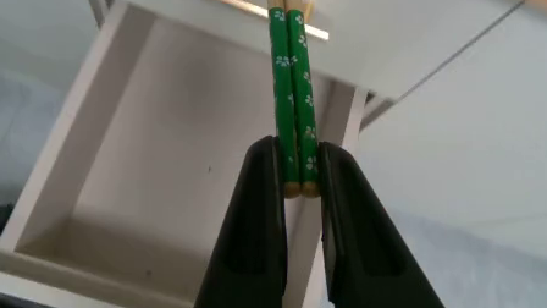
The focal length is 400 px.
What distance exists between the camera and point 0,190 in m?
0.807

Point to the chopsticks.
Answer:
(289, 91)

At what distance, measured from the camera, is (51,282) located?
1.340 ft

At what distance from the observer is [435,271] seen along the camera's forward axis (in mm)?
945

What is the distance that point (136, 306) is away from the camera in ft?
1.387

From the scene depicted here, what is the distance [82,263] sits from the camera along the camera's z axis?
523 millimetres

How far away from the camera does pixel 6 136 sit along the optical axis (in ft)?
2.741

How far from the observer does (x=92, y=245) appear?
0.527 meters
